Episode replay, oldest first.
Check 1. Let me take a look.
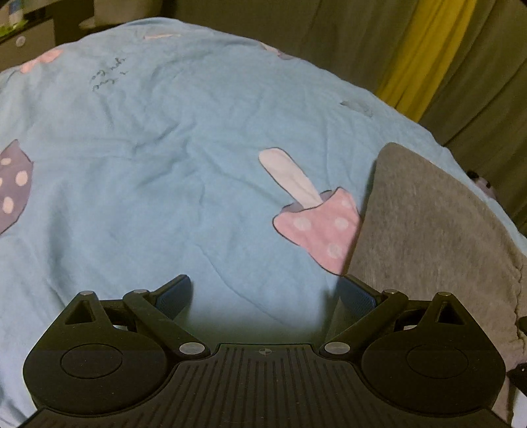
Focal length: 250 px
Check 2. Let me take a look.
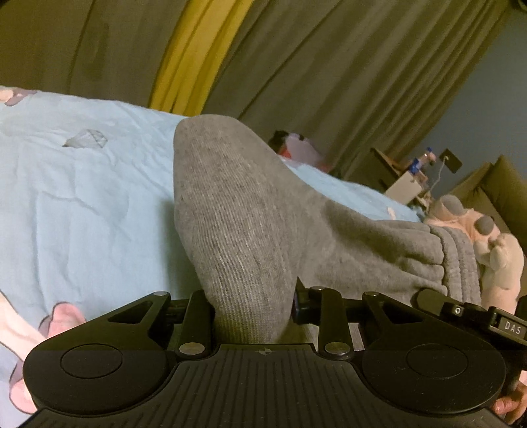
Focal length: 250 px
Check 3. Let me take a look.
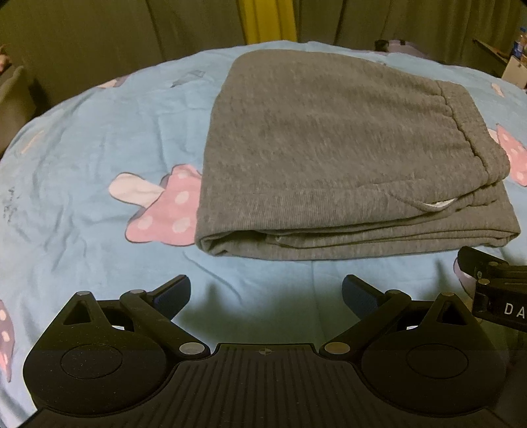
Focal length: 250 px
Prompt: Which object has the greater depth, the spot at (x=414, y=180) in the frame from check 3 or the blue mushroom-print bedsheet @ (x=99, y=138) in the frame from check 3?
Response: the blue mushroom-print bedsheet @ (x=99, y=138) in the frame from check 3

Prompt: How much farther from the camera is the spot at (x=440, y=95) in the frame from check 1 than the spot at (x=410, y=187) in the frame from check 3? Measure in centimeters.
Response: 63.6 cm

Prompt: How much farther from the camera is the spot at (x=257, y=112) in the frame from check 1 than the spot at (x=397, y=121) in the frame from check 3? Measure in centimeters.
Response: 8.5 cm

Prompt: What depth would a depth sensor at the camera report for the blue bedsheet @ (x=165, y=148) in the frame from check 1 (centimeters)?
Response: 22.6 cm

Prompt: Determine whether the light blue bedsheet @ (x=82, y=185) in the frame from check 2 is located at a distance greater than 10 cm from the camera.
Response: yes

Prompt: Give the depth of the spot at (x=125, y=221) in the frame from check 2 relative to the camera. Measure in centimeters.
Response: 22.6 cm

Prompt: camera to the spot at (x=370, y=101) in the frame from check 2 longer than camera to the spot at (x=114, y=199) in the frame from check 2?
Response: yes

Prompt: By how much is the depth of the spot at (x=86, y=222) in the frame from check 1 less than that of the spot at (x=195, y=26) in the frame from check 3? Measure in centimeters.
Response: 67.1 cm

